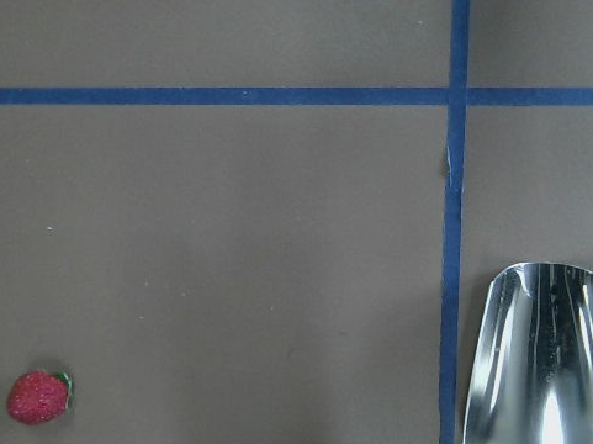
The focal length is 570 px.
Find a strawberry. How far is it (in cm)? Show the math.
Position in the image: (40, 397)
Edge pixels: (39, 370), (39, 423)
Apparent span = 423 − 370 = 53 px
Real span ≈ 3.1 cm
Depth = focal length × real span ÷ apparent span = 570 × 3.1 ÷ 53 = 33.3 cm
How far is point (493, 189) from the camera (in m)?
0.329
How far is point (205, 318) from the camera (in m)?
0.343
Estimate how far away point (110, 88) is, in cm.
34.0
